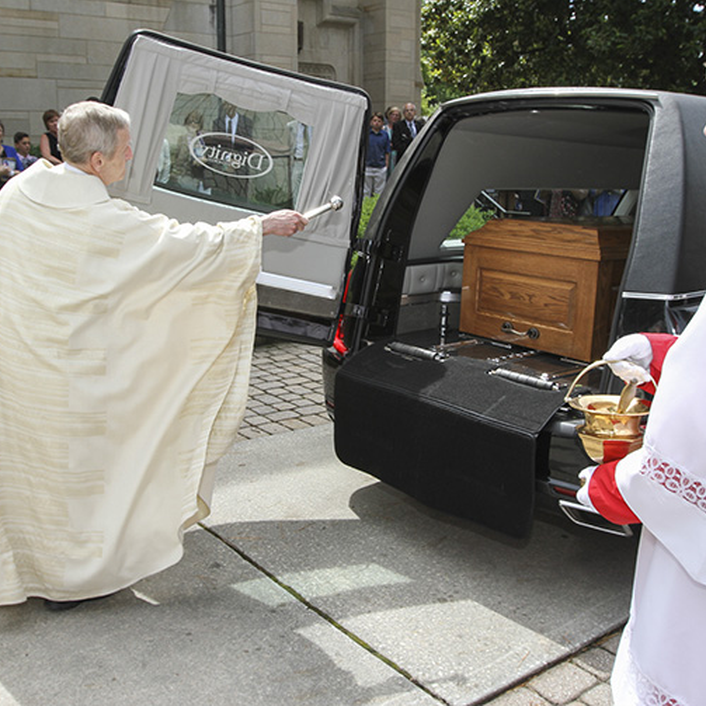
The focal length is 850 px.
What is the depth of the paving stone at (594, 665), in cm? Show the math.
Endpoints: (576, 656), (610, 674)
Actual size ~ 13.5 cm
Size in the image = sqrt((610 - 576)**2 + (674 - 656)**2) = 38 px
Distance = focal length * actual size / size in the image = 850 * 13.5 / 38 = 302.0 cm
